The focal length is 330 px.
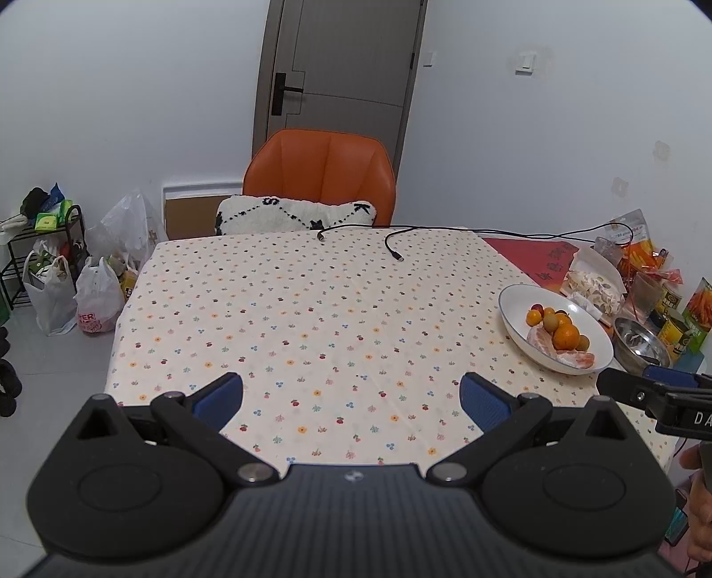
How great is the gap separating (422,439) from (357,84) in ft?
6.03

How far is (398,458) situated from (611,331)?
1.729ft

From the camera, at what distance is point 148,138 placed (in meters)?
1.31

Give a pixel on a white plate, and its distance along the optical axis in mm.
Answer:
(516,311), 478 mm

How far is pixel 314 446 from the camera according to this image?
26.8 centimetres

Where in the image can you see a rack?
(73, 215)

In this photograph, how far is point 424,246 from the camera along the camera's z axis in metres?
0.67

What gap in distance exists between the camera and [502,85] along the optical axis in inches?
42.89

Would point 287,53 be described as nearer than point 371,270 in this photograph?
No

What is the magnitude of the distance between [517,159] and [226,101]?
4.598 feet

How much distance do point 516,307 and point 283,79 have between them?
1.60 metres

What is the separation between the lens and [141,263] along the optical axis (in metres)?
1.38

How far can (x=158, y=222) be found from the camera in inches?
57.32

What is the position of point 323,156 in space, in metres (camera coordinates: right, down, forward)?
(-0.100, -0.460, 1.012)

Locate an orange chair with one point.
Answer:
[321,177]

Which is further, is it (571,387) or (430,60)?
(430,60)

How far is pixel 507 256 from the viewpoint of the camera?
2.320ft

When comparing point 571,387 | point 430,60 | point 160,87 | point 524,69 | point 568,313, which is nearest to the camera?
point 571,387

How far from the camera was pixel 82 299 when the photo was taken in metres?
1.11

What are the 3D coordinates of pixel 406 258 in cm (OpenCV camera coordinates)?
(9.9, -7.1, 61.0)
